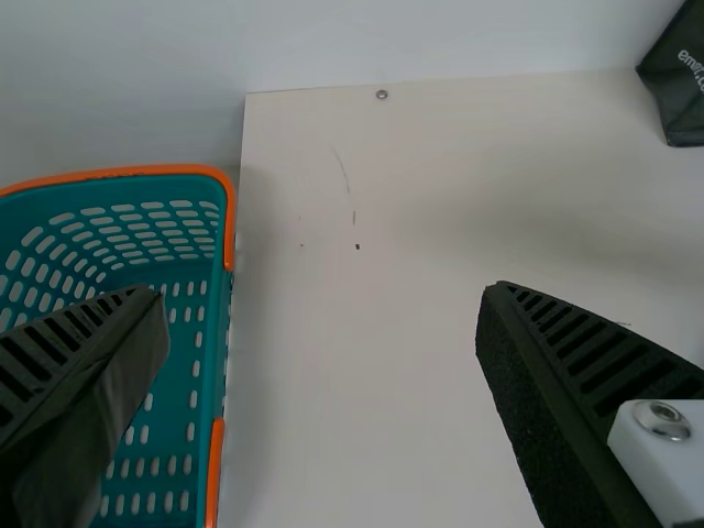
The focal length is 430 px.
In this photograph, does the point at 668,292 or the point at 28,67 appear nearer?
the point at 668,292

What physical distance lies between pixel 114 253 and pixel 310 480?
0.385 metres

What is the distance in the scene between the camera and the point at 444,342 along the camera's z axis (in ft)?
1.306

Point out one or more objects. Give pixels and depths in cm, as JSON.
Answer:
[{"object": "basket", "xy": [193, 331], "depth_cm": 55.9}]

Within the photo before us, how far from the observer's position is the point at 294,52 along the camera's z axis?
487mm

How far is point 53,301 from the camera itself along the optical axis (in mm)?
488

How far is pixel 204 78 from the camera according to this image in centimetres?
51.2

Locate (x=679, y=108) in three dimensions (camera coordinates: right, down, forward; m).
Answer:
(0.347, -0.158, 0.450)

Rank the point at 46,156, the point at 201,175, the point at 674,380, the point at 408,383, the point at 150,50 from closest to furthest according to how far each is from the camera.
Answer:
the point at 674,380 < the point at 408,383 < the point at 201,175 < the point at 150,50 < the point at 46,156

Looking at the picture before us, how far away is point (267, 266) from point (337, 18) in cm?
27.4

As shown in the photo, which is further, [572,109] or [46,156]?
[46,156]

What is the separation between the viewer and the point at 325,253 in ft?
1.453

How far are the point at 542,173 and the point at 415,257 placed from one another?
0.176m

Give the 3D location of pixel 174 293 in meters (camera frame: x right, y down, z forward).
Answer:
(-0.242, 0.049, 0.584)

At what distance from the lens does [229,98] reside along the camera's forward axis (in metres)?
0.542

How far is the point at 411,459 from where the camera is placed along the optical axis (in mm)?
359

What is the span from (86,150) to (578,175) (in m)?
0.646

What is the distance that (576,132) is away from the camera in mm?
488
